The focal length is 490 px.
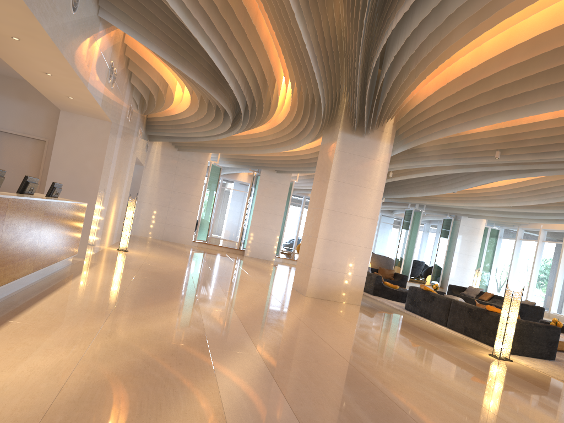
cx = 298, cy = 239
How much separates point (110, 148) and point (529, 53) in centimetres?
749

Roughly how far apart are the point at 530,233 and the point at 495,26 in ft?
56.9

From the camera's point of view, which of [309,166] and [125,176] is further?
[309,166]

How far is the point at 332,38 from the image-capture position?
21.1 ft

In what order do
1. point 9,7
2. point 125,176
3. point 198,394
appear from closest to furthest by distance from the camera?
point 198,394
point 9,7
point 125,176

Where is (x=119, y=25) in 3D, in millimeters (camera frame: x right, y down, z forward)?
(-2452, -2930, 6667)

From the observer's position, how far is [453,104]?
308 inches

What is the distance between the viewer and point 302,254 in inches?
436

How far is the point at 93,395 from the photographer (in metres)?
3.00

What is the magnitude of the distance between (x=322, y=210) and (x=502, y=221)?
48.4 feet

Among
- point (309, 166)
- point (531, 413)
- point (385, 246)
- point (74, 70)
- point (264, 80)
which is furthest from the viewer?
point (385, 246)

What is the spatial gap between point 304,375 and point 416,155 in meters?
8.73

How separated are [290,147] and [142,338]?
981 cm

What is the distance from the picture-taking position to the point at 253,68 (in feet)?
26.4

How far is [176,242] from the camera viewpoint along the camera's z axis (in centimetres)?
1910

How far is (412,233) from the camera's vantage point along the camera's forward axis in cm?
2204

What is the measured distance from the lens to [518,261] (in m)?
21.6

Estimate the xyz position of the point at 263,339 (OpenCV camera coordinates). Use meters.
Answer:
(-0.40, 1.11, 5.48)

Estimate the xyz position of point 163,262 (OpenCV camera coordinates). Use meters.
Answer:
(-3.11, 0.52, 11.23)

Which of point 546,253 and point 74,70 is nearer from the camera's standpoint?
point 74,70

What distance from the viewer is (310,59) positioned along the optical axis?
20.9 feet

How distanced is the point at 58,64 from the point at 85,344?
3.46 meters

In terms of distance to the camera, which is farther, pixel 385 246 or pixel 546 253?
pixel 385 246
